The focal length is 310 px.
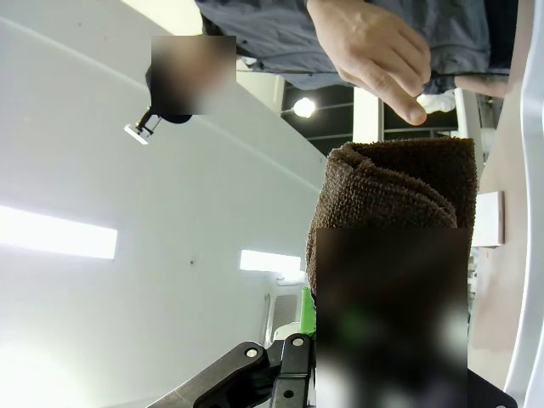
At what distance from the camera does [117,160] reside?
62.84 inches

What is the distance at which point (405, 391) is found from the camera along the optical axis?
0.077 meters

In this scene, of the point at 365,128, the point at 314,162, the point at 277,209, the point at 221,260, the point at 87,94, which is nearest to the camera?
the point at 87,94

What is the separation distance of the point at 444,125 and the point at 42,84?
19.730 feet

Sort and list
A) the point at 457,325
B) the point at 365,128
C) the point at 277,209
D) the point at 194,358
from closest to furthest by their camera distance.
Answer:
the point at 457,325 < the point at 194,358 < the point at 277,209 < the point at 365,128

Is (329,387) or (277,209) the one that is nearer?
(329,387)

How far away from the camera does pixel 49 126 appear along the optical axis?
1.246 meters

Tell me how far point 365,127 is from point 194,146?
15.026 ft

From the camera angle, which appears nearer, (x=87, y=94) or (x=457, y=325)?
(x=457, y=325)

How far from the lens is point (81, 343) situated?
1336 millimetres

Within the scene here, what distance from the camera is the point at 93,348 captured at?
139.4 cm

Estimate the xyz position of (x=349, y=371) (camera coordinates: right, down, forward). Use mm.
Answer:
(25, 48, 84)

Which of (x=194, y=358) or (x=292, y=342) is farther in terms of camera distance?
(x=194, y=358)

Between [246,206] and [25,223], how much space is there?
171.8 cm

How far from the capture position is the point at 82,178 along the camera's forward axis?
4.639 ft

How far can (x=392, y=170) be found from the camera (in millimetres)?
109

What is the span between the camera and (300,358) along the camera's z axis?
0.101 m

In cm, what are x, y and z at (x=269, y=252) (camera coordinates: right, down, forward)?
(1.4, 35.7, 284.3)

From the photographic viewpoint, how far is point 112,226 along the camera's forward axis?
157.1cm

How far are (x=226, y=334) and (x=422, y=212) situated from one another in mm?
2452

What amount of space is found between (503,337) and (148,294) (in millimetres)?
1787

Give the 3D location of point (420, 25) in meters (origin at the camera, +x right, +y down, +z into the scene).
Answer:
(0.247, -0.305, 0.395)

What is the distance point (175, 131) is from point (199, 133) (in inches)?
8.68
